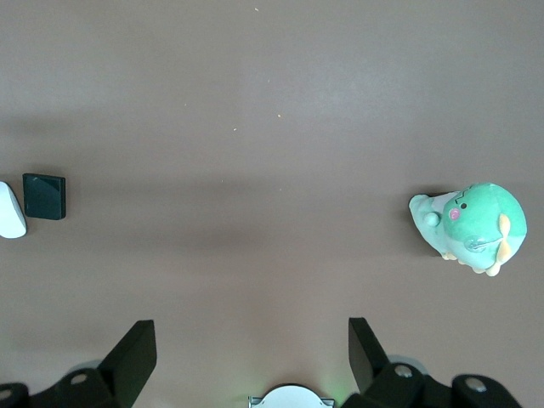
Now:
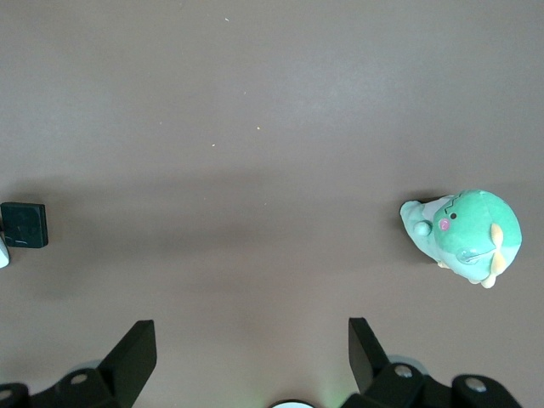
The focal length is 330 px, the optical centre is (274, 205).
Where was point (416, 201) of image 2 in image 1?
[425, 195]
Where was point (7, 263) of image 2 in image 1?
[24, 232]
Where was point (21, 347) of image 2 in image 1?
[30, 317]
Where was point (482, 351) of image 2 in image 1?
[478, 344]
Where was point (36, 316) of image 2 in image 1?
[47, 288]
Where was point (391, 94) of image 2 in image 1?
[408, 91]
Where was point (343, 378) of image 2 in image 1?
[344, 365]
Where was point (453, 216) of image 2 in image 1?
[463, 206]
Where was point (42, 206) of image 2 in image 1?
[63, 179]
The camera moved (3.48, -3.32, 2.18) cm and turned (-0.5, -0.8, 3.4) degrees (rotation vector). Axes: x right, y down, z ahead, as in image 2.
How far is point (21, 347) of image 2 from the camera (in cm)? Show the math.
In image 1: (30, 317)
Lens distortion: small
Corrected for the turn = (30, 317) rotated by (0.5, 0.8, -3.4) degrees = (45, 327)
Shift in x = 45 - 21 = 24 px
Pixels from centre = 45 - 274 = -229 px
Depth = (focal length * move right - pixels from centre * move ahead) / shift = (330 * 3.48 - (-229) * 2.18) / 24 = (1148.4 - (-499.22)) / 24 = 1647.62 / 24 = 68.7 cm
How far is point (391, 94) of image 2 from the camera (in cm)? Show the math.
In image 1: (408, 91)
Lens distortion: small
Corrected for the turn = (408, 91) rotated by (0.5, 0.8, -3.4) degrees = (407, 79)
Shift in x = 407 - 391 = 16 px
Pixels from centre = 407 - 274 = 133 px
Depth = (focal length * move right - pixels from centre * move ahead) / shift = (330 * 3.48 - 133 * 2.18) / 16 = (1148.4 - 289.94) / 16 = 858.46 / 16 = 53.7 cm
